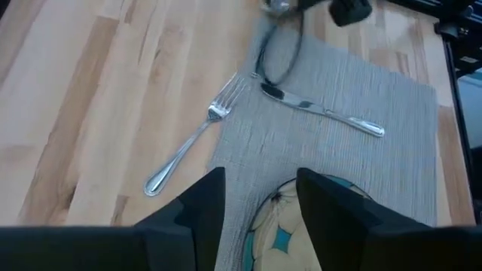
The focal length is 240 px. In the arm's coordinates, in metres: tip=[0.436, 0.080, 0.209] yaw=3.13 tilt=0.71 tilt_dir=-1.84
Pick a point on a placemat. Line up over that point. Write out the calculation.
Placemat: at (279, 139)
Going straight down, the gripper lands at: (217, 206)
Error right in the picture ~ 0.086 m
Error up in the picture ~ 0.093 m
Picture right, in the arm's axes = (cos(yaw), sin(yaw)) = (cos(3.13), sin(3.13)) = (-1.000, 0.012)
Picture up, in the arm's axes = (-sin(yaw), cos(yaw)) = (-0.012, -1.000)
Move = error right * picture right + error up * picture up = 0.086 * (-1.000, 0.012) + 0.093 * (-0.012, -1.000) = (-0.087, -0.092) m
Target = tip + move = (0.436, 0.080) + (-0.087, -0.092) = (0.349, -0.012) m
Length of the move = sqrt((-0.087)**2 + (-0.092)**2) = 0.127 m
Already lined up (within 0.02 m)? 0.127 >= 0.02, so no
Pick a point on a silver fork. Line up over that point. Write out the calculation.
Silver fork: at (221, 105)
Going straight down, the gripper lands at: (217, 206)
Error right in the picture ~ 0.002 m
Error up in the picture ~ 0.138 m
Picture right, in the arm's axes = (cos(yaw), sin(yaw)) = (cos(3.13), sin(3.13)) = (-1.000, 0.012)
Picture up, in the arm's axes = (-sin(yaw), cos(yaw)) = (-0.012, -1.000)
Move = error right * picture right + error up * picture up = 0.002 * (-1.000, 0.012) + 0.138 * (-0.012, -1.000) = (-0.004, -0.138) m
Target = tip + move = (0.436, 0.080) + (-0.004, -0.138) = (0.432, -0.058) m
Length of the move = sqrt((-0.004)**2 + (-0.138)**2) = 0.138 m
Already lined up (within 0.02 m)? 0.138 >= 0.02, so no
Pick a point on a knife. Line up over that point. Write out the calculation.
Knife: at (288, 98)
Going straight down, the gripper lands at: (217, 206)
Error right in the picture ~ 0.104 m
Error up in the picture ~ 0.159 m
Picture right, in the arm's axes = (cos(yaw), sin(yaw)) = (cos(3.13), sin(3.13)) = (-1.000, 0.012)
Picture up, in the arm's axes = (-sin(yaw), cos(yaw)) = (-0.012, -1.000)
Move = error right * picture right + error up * picture up = 0.104 * (-1.000, 0.012) + 0.159 * (-0.012, -1.000) = (-0.106, -0.158) m
Target = tip + move = (0.436, 0.080) + (-0.106, -0.158) = (0.330, -0.078) m
Length of the move = sqrt((-0.106)**2 + (-0.158)**2) = 0.190 m
Already lined up (within 0.02 m)? 0.190 >= 0.02, so no
